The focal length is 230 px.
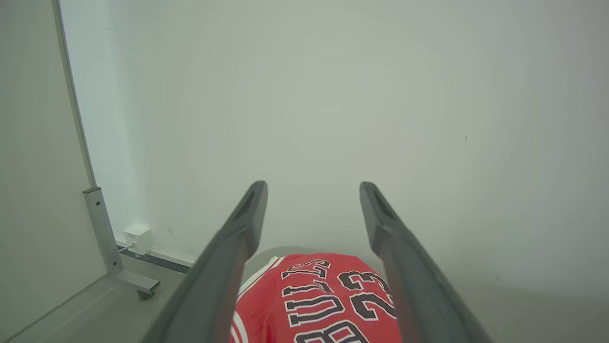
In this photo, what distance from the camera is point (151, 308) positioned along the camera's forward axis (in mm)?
729

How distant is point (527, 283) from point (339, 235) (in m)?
0.480

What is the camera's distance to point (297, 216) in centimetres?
67.6

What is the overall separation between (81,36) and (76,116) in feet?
1.133

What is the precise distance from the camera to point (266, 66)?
23.41 inches

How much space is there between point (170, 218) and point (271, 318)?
741 millimetres

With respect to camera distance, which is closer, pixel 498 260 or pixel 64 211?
pixel 498 260

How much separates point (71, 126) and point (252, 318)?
0.794m

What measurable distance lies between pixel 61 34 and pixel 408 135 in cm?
99.6

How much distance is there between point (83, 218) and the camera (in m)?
0.677

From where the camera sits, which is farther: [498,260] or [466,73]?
[498,260]

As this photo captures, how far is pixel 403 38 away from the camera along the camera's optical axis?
494 millimetres

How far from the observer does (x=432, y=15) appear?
0.468m

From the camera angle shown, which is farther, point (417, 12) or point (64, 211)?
point (64, 211)

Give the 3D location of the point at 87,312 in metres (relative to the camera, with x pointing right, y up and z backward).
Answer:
(-0.707, -0.429, -0.699)

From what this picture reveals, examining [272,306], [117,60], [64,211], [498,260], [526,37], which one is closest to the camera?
[272,306]

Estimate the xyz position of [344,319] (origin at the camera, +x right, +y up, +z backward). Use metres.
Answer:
(0.041, -0.145, -0.236)

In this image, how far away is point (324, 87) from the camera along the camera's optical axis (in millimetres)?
567

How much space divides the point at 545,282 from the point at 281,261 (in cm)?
66.0

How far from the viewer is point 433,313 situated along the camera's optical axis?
56 mm

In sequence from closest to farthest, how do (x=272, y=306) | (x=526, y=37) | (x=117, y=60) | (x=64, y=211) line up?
1. (x=272, y=306)
2. (x=526, y=37)
3. (x=64, y=211)
4. (x=117, y=60)

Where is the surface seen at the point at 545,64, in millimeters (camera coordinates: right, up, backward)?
(485, 235, -432)

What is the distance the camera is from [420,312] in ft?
0.192
